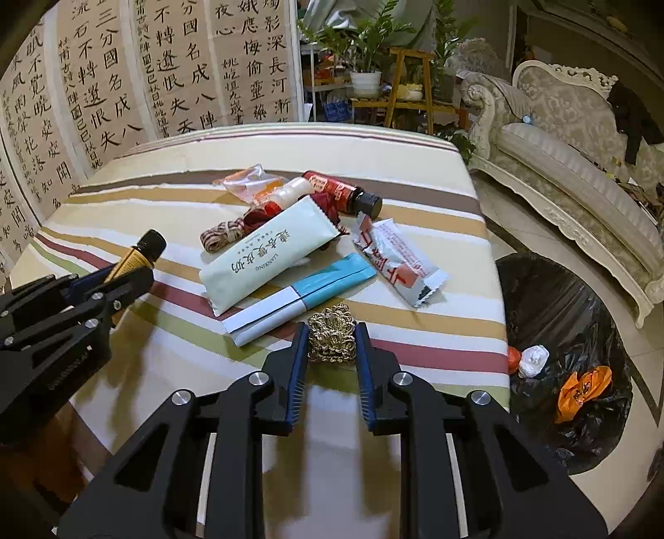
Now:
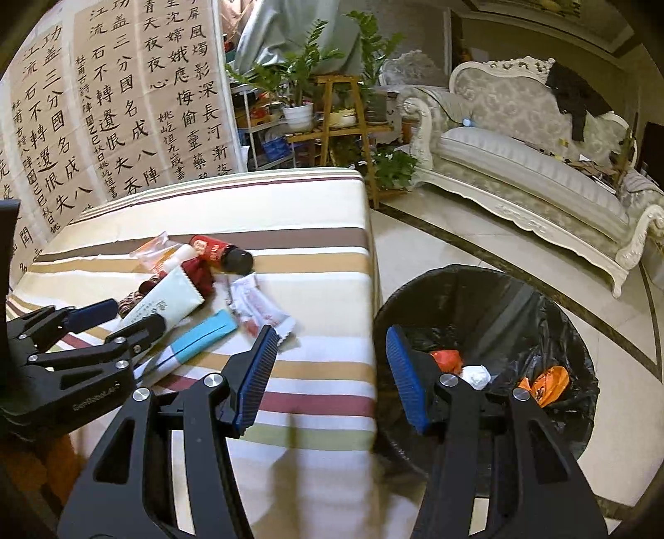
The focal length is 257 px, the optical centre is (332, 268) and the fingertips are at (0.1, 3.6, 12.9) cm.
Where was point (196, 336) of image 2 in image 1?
[329, 278]
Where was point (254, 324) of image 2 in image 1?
[410, 271]
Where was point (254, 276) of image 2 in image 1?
[393, 222]
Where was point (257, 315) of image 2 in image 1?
[407, 262]
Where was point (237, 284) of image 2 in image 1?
[377, 227]
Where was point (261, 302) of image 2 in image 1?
[408, 250]
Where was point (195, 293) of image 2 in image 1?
[332, 229]
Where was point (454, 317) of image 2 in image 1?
[519, 303]
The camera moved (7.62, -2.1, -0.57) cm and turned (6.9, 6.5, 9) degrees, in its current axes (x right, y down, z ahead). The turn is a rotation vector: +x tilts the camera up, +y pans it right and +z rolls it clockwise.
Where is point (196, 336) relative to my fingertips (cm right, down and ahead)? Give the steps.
Same point in image 1: (329, 278)
Lens distortion: too large to triangulate
Depth ≈ 15.3 cm
Right of the camera ≈ -9.3 cm
Down from the camera ≈ 4.6 cm
Offset = (right, down, depth) − fingertips = (-9.3, 4.6, 15.3) − (0.1, 3.6, 12.9) = (-9.4, 1.0, 2.4) cm
Between the fingers? no
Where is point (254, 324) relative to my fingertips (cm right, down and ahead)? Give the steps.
Same point in image 1: (410, 271)
Lens distortion: small
Corrected for the turn = (410, 271) rotated by (-6.9, -6.5, -9) degrees = (381, 292)
Shift in x = 381 − 254 = 127 px
Pixels from centre = 381 − 332 = 49 px
Depth = (focal length × move right − pixels from centre × move ahead) ÷ shift = (257 × 7.62 − 49 × (-0.57)) ÷ 127 = (1958.34 − (-27.93)) ÷ 127 = 1986.27 ÷ 127 = 15.6 cm
Right of the camera ≈ -5.1 cm
Down from the camera ≈ 3.6 cm
Offset = (right, down, depth) − fingertips = (-5.1, 3.6, 15.6) − (0.1, 3.6, 12.9) = (-5.2, 0.0, 2.7) cm
Between the fingers? no
